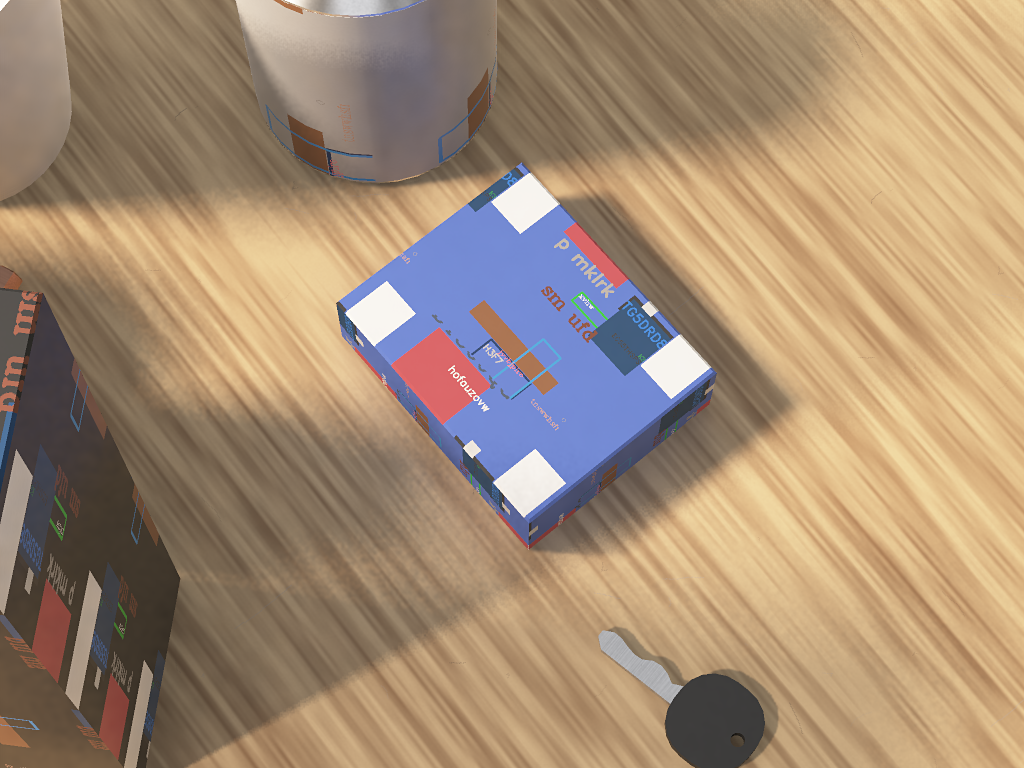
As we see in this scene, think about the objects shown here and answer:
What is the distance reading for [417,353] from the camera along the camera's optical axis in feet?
2.17

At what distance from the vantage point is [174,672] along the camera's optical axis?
65.9 cm

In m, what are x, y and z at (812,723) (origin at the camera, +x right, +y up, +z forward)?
(0.083, -0.094, 0.654)

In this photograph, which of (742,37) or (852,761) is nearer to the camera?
(852,761)

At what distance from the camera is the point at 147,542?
0.61 meters

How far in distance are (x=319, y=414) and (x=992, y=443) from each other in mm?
196

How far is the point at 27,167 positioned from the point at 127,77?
4.7cm

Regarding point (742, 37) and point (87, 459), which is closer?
point (87, 459)

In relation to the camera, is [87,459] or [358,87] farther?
[358,87]

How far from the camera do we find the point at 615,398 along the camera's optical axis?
0.66 m

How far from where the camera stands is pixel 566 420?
0.66 m

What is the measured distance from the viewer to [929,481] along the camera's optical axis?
0.68 meters

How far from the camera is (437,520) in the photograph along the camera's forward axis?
674 millimetres

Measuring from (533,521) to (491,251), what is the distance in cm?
8.1

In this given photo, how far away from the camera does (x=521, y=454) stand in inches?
25.69

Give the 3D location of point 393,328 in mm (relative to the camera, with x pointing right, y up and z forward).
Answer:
(-33, 16, 665)

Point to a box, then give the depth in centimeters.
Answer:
(525, 354), 66.3 centimeters

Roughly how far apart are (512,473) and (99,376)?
13.0 cm
